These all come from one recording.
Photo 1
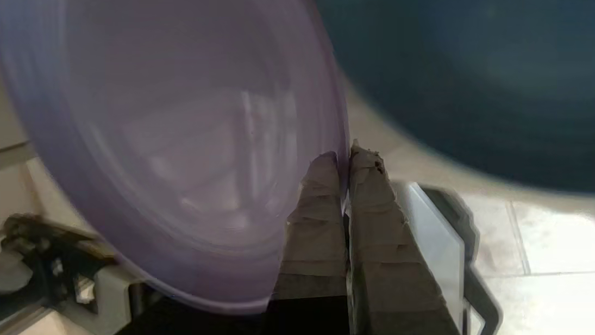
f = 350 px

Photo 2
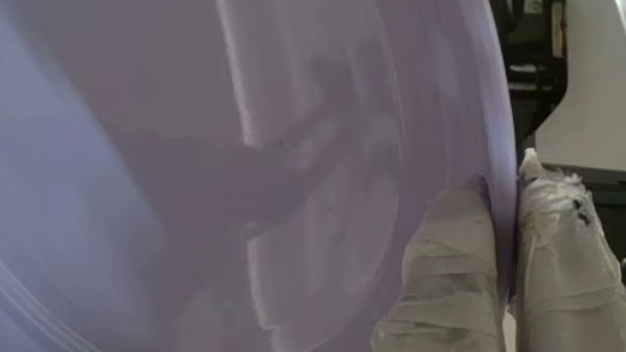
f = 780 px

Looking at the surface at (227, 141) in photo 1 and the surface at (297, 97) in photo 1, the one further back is the surface at (227, 141) in photo 1.
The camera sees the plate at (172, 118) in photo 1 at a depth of 204 millimeters.
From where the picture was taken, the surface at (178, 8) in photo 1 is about 170 millimeters away.
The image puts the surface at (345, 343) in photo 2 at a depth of 191 millimeters.
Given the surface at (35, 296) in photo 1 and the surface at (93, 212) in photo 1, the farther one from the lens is the surface at (35, 296) in photo 1.
